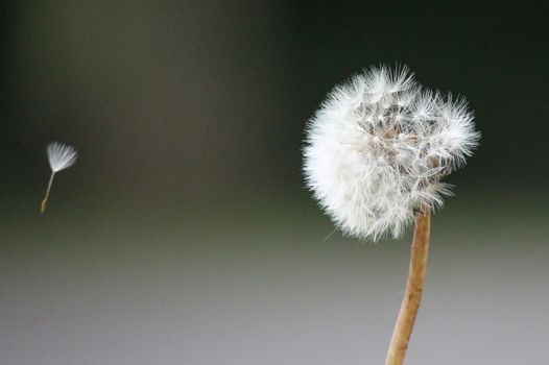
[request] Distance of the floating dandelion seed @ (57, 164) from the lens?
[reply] Somewhere near 24.5 cm.
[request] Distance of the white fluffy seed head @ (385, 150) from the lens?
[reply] Somewhere near 20.6 cm.
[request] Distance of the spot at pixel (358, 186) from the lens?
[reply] Somewhere near 21.0 cm.
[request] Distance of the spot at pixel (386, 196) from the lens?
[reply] Somewhere near 20.9 cm.
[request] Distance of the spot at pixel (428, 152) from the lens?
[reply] Somewhere near 20.5 cm.
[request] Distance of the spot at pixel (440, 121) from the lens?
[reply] Somewhere near 21.3 cm.
